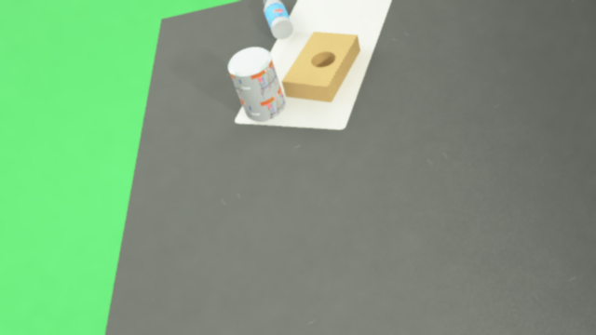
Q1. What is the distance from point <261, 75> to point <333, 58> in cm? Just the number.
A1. 17.3

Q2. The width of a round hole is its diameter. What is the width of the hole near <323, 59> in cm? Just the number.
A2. 4.5

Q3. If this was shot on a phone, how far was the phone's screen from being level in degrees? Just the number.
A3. 45

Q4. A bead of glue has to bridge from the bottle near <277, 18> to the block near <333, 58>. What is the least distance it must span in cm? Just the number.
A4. 6.7

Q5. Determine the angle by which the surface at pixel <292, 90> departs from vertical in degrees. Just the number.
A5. 0

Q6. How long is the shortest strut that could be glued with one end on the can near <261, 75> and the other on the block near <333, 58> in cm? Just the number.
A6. 0.6

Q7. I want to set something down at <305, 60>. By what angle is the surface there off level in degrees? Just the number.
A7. 1

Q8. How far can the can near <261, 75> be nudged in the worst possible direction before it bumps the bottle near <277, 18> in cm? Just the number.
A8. 16.1

